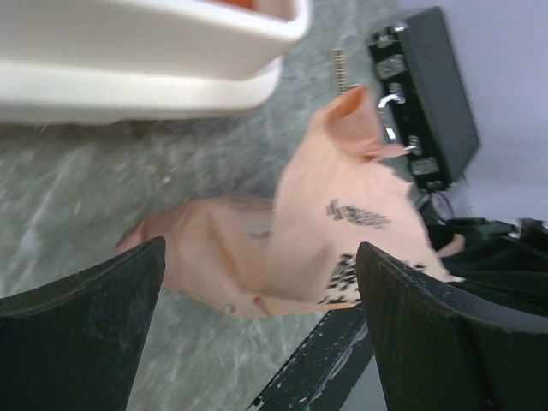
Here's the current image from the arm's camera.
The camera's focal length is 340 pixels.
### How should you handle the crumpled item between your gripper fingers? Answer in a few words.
Pinch gently to avoid tearing it.

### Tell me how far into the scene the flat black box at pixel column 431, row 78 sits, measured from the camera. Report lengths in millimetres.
The camera sees the flat black box at pixel column 431, row 78 at a depth of 567 millimetres.

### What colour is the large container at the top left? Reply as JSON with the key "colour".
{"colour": "white"}

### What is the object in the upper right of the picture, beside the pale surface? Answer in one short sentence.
It is a black case with metal latches.

